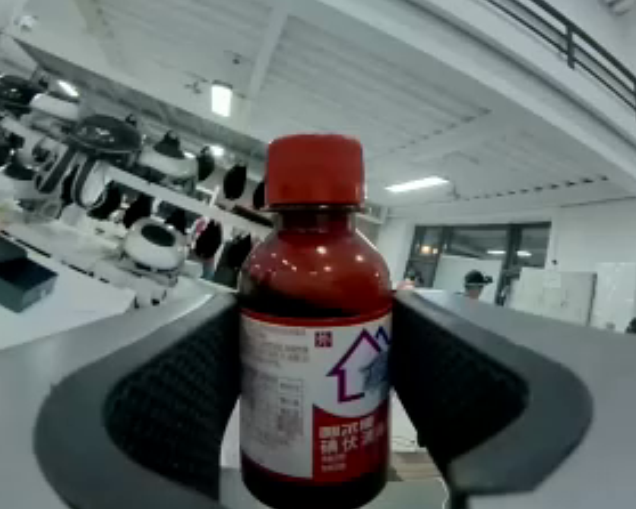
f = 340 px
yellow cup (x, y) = not in view
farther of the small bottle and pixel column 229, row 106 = pixel column 229, row 106
